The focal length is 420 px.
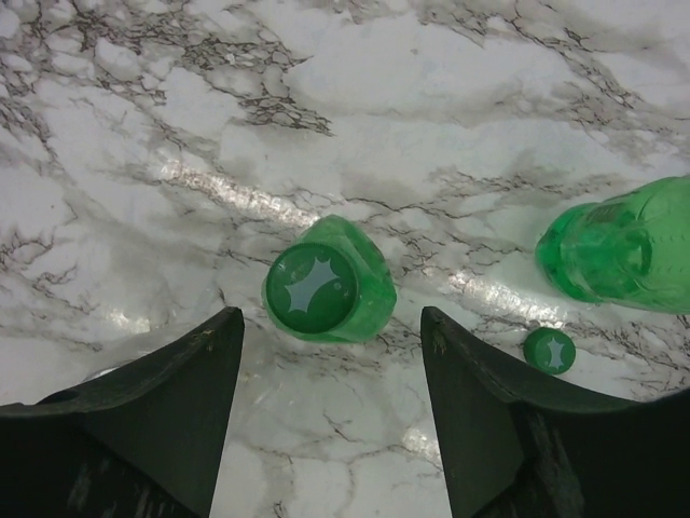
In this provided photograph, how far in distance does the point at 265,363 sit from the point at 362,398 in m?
0.071

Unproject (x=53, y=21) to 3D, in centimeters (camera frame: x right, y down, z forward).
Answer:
(-21.5, -17.5, 30.6)

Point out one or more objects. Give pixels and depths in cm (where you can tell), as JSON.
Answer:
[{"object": "loose green cap", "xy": [550, 351], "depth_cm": 27.0}, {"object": "green bottle", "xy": [364, 290]}]

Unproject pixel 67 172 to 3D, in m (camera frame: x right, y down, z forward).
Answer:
(-0.203, -0.064, 0.302)

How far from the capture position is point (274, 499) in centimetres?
29.0

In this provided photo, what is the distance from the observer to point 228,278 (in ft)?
0.968

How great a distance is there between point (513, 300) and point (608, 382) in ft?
0.273

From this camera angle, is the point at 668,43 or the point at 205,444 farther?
the point at 668,43

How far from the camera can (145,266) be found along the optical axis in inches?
11.74

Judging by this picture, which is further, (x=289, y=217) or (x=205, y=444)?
(x=289, y=217)

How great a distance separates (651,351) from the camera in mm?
279

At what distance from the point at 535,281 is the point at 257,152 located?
21.0cm

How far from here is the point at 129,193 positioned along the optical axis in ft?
0.984

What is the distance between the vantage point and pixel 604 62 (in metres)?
0.286

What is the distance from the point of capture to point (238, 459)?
0.292 metres

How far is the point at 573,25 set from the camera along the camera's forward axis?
11.32 inches

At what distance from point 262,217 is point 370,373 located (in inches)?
5.14

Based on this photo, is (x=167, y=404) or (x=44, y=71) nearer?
(x=167, y=404)
